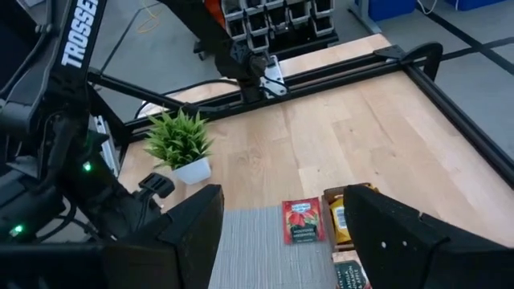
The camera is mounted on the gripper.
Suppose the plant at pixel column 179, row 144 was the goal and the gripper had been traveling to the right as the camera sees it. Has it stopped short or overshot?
Overshot
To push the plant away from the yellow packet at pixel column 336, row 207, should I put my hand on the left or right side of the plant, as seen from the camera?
Right
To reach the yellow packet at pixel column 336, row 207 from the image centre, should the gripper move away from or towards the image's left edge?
Away from
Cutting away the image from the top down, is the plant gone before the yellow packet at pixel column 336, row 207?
Yes
